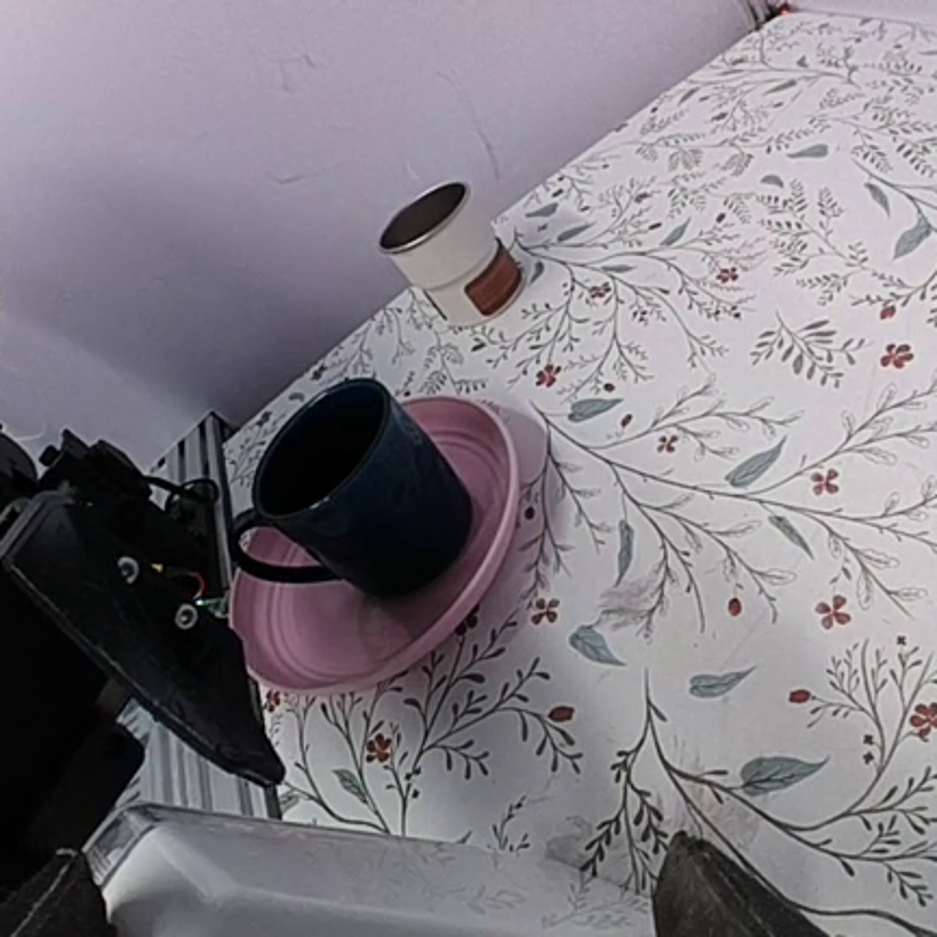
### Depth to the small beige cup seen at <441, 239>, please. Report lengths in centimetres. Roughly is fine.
46cm

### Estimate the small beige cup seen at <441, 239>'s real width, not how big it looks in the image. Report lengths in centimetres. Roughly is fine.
7cm

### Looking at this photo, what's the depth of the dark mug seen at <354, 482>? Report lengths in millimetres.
331mm

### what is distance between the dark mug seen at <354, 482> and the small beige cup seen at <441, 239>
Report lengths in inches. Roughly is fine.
8in

